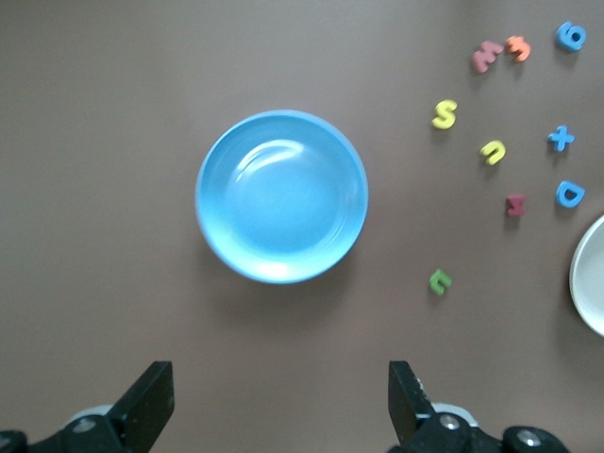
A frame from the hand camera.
Prompt: Estimate the blue plate near <281, 196>'s real width, not how big it looks in the image.
Response: 201 millimeters

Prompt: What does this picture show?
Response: A blue dish sits on a grey-brown surface with small colourful letter and symbol pieces to its right, part of a white dish at the right edge, and two black gripper parts at the bottom.

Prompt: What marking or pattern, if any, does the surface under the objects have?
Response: It is a plain grey-brown with no printed pattern.

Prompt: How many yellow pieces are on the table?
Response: Two

Prompt: From the camera, how far is the blue plate near <281, 196>?
Response: 440 millimeters

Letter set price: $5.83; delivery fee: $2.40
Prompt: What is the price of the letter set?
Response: $5.83

